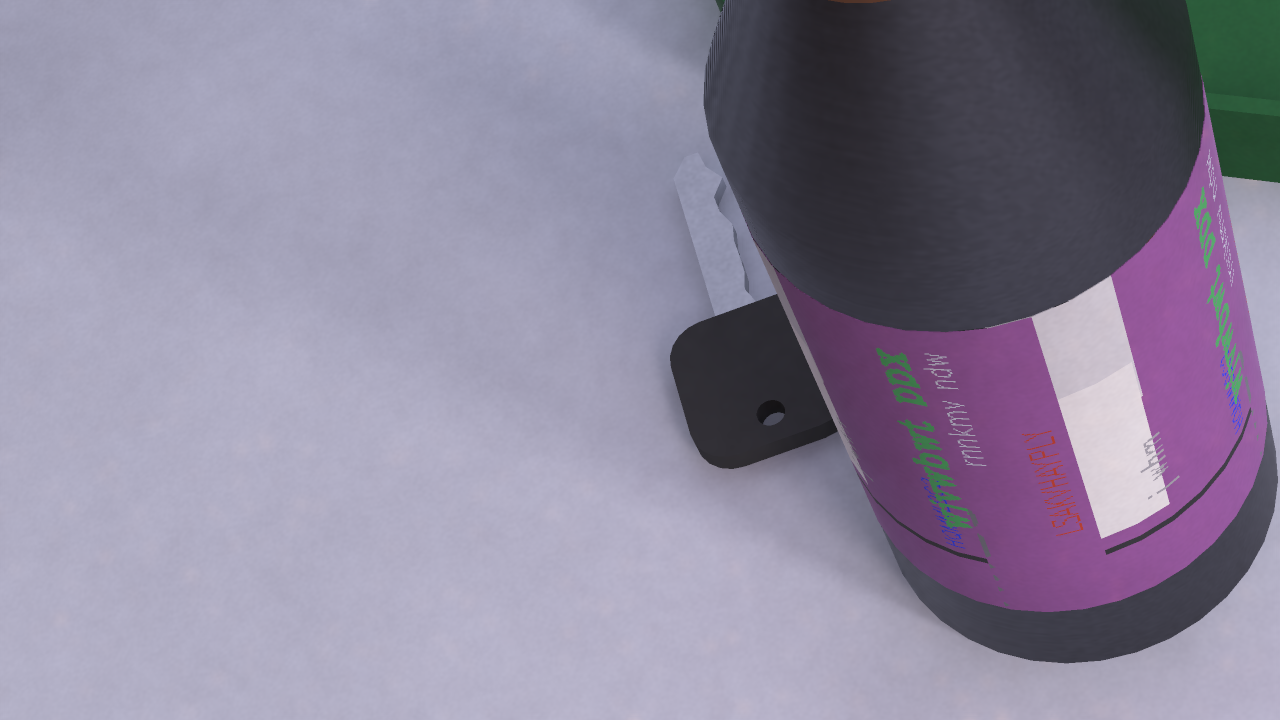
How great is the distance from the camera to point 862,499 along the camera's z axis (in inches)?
15.58

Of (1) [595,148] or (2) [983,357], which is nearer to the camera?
(2) [983,357]

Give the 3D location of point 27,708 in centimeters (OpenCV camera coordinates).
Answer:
(-8.6, 4.9, 41.6)

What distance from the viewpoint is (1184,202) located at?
0.31 m

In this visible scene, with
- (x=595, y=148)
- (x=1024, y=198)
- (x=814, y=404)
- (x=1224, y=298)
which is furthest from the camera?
(x=595, y=148)

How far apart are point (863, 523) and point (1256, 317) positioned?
2.33 inches

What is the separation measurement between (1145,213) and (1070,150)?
0.02 meters

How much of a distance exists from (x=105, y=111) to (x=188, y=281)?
4.0 centimetres

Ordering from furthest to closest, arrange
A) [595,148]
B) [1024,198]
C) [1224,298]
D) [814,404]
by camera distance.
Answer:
1. [595,148]
2. [814,404]
3. [1224,298]
4. [1024,198]

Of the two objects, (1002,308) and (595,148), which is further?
(595,148)

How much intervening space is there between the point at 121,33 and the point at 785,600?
16.0cm

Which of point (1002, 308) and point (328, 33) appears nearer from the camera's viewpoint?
point (1002, 308)

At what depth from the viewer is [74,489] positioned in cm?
43.3

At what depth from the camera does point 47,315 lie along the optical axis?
0.45 m

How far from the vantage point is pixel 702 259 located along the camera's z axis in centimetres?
42.0

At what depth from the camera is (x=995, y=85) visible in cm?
28.7

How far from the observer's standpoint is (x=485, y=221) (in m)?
0.44

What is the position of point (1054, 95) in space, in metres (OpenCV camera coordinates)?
(0.041, -0.026, 0.290)

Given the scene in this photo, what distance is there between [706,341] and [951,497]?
0.08 meters

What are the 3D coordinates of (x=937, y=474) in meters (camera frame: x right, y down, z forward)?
(0.034, 0.013, 0.338)

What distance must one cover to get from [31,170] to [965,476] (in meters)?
0.19

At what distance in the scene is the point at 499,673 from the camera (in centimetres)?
39.7

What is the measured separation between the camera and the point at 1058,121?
0.955 feet
